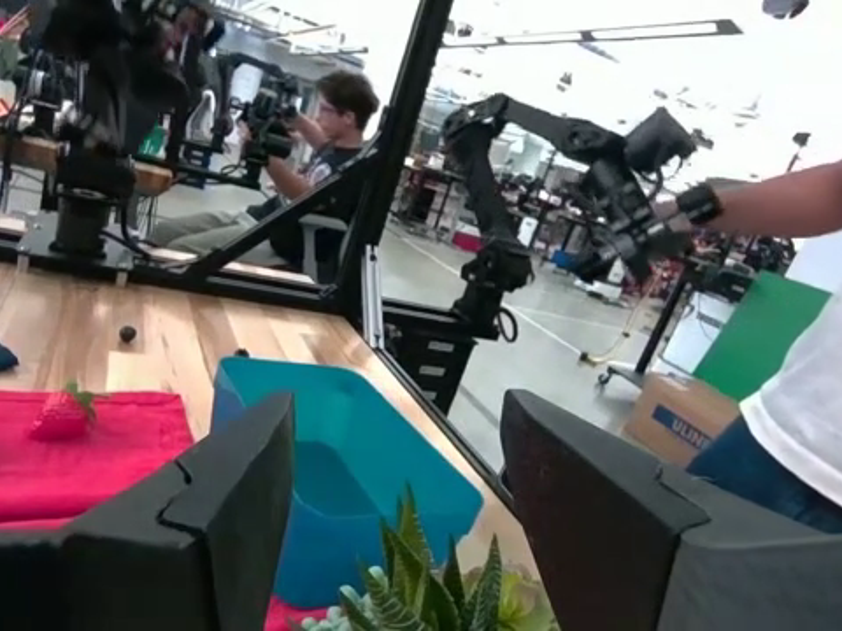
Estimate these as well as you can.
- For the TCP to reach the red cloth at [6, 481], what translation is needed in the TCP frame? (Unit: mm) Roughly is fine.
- Estimate: 218 mm left, 147 mm down and 183 mm forward.
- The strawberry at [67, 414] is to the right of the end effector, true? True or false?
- false
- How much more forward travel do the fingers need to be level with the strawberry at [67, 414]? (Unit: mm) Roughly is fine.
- Something like 247 mm.
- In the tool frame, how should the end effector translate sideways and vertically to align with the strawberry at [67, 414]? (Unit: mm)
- To center the strawberry at [67, 414] on the tool axis, the gripper moves 211 mm left and 138 mm down.
